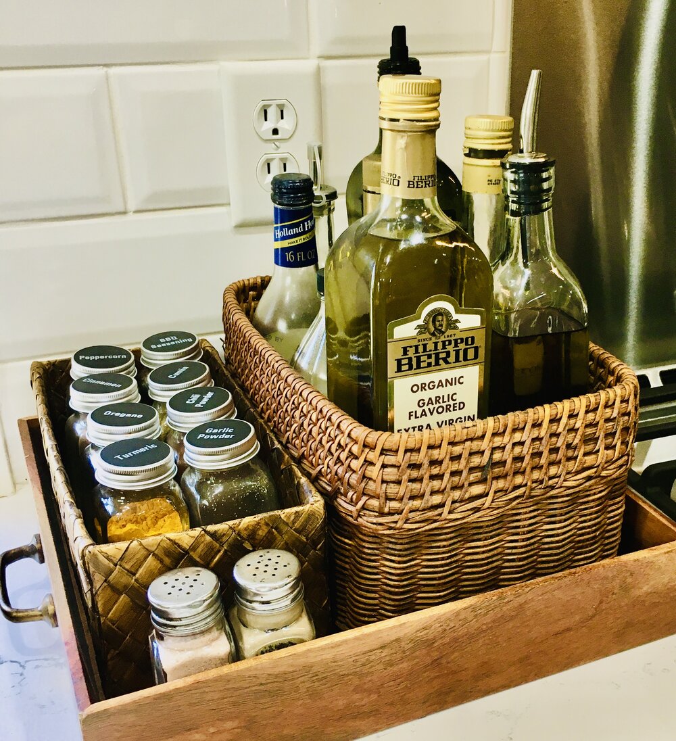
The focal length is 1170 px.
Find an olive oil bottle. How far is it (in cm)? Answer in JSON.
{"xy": [407, 288], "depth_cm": 66.0}
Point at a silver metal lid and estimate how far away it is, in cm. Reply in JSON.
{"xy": [135, 464], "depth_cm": 66.4}
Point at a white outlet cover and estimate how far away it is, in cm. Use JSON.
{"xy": [246, 138], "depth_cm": 90.8}
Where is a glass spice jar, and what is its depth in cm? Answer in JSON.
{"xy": [187, 625], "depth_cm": 61.2}
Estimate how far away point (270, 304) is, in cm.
83.4
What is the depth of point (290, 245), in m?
0.785
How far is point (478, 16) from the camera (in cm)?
94.8
